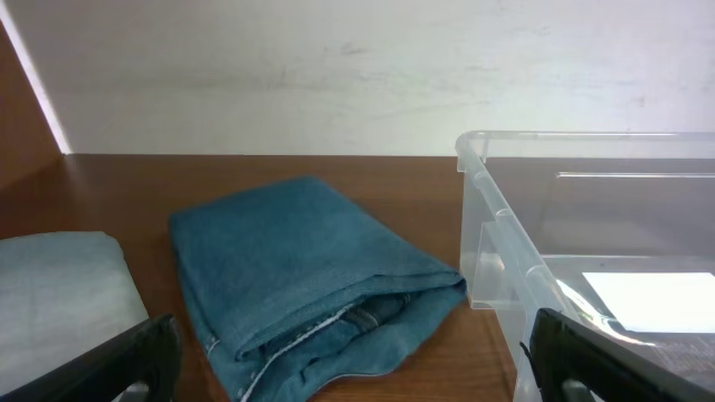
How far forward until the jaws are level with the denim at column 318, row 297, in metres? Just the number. 0.137
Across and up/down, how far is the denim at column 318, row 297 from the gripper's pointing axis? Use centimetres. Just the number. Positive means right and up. [-2.8, -10.7]
